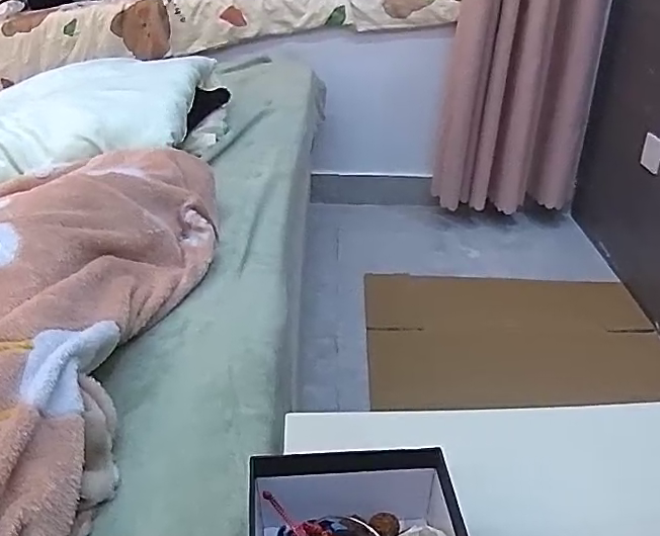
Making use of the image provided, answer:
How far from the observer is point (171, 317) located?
561 millimetres

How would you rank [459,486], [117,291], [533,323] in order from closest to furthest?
[459,486]
[117,291]
[533,323]

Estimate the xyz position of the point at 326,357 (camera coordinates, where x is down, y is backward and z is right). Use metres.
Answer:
(0.178, -1.250, -0.008)

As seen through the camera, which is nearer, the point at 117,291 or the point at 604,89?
the point at 117,291

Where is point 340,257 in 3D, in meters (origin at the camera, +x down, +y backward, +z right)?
(-0.028, -1.630, 0.027)

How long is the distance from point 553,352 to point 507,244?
1.729 ft

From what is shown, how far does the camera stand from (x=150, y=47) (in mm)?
1704

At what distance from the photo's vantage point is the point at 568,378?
1165 mm

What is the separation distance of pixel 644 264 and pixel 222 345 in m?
1.238

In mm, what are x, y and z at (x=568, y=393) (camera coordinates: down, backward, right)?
(240, -1127, 461)

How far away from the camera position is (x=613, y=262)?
1.578 metres

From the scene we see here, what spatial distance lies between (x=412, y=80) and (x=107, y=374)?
4.902 feet

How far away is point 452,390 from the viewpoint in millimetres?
1147

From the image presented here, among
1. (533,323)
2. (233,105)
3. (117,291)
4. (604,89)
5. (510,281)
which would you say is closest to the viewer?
(117,291)

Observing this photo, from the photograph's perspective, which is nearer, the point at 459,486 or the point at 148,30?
the point at 459,486

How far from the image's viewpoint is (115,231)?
583 mm

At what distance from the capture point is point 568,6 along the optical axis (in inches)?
60.69

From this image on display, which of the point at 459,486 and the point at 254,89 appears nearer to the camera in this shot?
the point at 459,486

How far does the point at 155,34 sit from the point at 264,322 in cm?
142.4

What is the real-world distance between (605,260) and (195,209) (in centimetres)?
132.4

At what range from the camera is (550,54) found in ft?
5.305

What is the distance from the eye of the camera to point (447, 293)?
1467 millimetres

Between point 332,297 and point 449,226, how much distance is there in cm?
53.6
